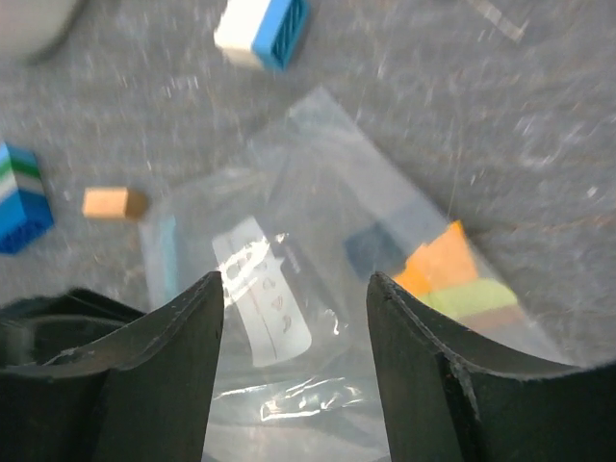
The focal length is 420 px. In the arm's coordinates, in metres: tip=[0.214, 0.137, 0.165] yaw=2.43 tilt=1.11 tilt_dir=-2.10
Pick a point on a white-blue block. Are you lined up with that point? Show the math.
White-blue block: pixel (260, 29)
Spot straight below the gripper: (375, 296)
Error right in the image: about -0.081 m
Error up in the image: about 0.218 m
Image right, in the arm's axes = (cos(yaw), sin(yaw)) = (cos(2.43), sin(2.43)) = (-0.757, 0.653)
Image up, in the arm's axes = (-sin(yaw), cos(yaw)) = (-0.653, -0.757)
Move = error right * image right + error up * image up = -0.081 * (-0.757, 0.653) + 0.218 * (-0.653, -0.757) = (-0.081, -0.218) m
Goal = tip + move = (0.214, 0.137) + (-0.081, -0.218) = (0.133, -0.081) m
Length of the move = sqrt((-0.081)^2 + (-0.218)^2) = 0.233 m
Lined up (within 0.02 m)? 0.233 >= 0.02, so no
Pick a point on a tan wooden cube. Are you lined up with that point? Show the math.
Tan wooden cube: pixel (110, 202)
Spot straight below the gripper: (375, 296)
Error right in the image: about -0.230 m
Error up in the image: about 0.086 m
Image right, in the arm's axes = (cos(yaw), sin(yaw)) = (cos(2.43), sin(2.43)) = (-0.757, 0.653)
Image up, in the arm's axes = (-sin(yaw), cos(yaw)) = (-0.653, -0.757)
Move = error right * image right + error up * image up = -0.230 * (-0.757, 0.653) + 0.086 * (-0.653, -0.757) = (0.118, -0.215) m
Goal = tip + move = (0.214, 0.137) + (0.118, -0.215) = (0.332, -0.078) m
Length of the move = sqrt(0.118^2 + (-0.215)^2) = 0.245 m
Lined up (within 0.02 m)? 0.245 >= 0.02, so no
